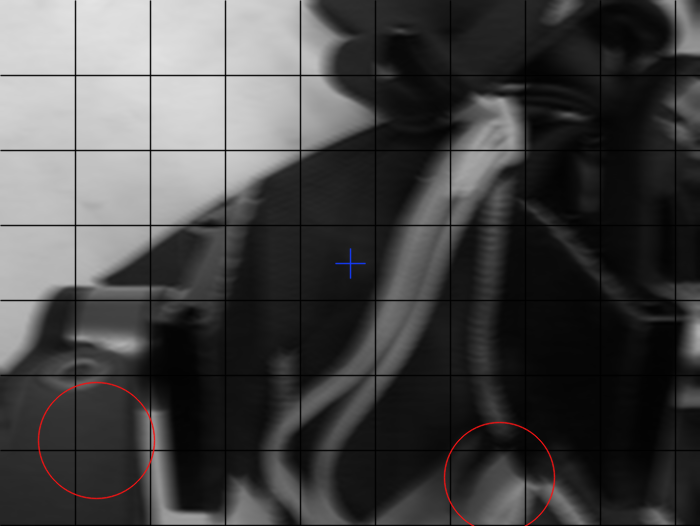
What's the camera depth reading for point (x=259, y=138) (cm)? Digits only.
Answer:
13.2
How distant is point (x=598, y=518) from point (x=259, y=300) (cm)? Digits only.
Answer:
6.9
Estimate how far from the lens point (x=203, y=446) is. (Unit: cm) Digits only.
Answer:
7.5
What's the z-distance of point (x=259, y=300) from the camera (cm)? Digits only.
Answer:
12.1
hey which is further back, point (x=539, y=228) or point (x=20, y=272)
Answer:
point (x=20, y=272)
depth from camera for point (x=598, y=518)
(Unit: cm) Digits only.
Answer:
11.9
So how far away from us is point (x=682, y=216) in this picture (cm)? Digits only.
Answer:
11.6
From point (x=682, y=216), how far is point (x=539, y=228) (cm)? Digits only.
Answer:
3.6
